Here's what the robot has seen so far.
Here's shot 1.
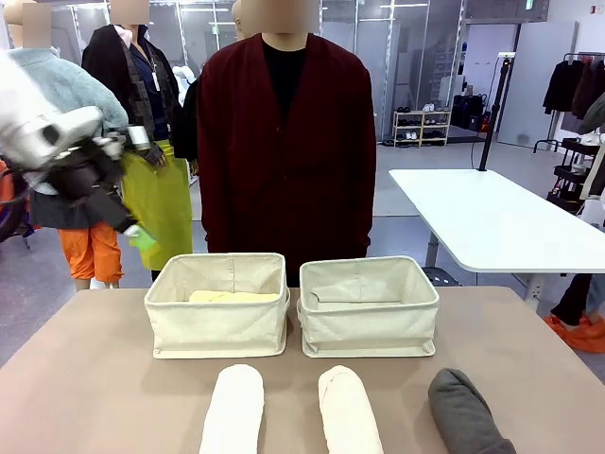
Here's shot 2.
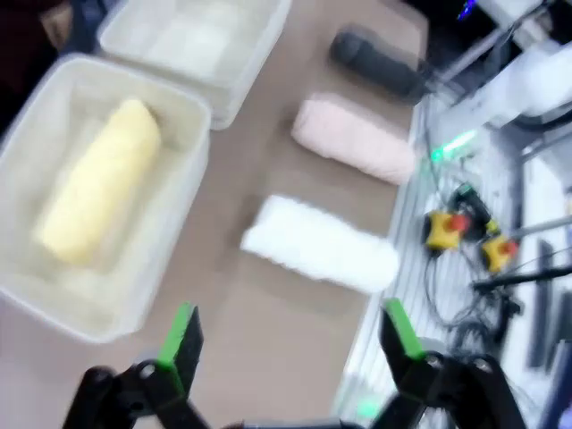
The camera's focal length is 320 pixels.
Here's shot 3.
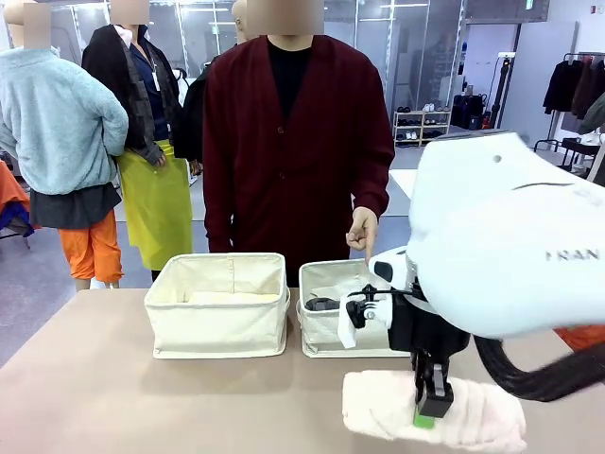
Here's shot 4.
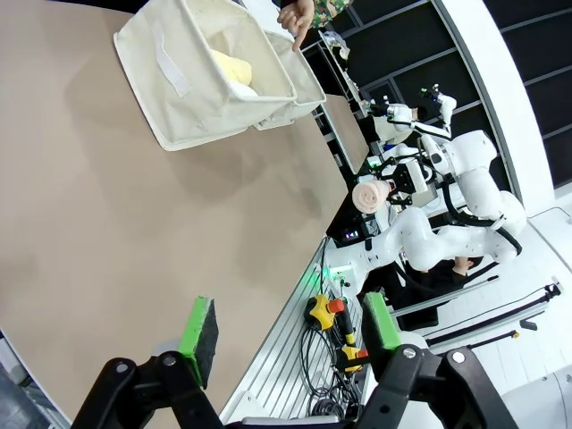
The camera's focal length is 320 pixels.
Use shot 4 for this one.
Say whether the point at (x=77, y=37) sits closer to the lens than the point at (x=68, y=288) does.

no

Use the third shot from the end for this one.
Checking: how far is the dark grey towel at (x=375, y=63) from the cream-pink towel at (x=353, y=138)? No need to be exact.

18 centimeters

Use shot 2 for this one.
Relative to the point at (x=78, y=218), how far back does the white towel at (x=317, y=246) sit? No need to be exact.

8 centimeters

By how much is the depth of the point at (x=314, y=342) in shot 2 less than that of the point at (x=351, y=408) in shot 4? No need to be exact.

44 centimeters

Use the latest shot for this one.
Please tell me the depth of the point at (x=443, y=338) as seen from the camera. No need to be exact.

73 centimeters

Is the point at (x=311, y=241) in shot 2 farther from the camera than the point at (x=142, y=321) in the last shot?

yes

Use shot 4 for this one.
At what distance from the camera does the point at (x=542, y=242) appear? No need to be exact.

332 centimeters

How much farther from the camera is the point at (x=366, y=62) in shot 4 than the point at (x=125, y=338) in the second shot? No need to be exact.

396 centimeters

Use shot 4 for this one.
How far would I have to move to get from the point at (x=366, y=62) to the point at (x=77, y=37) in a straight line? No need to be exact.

476 centimeters

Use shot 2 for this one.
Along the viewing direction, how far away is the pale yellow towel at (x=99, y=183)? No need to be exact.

35 centimeters

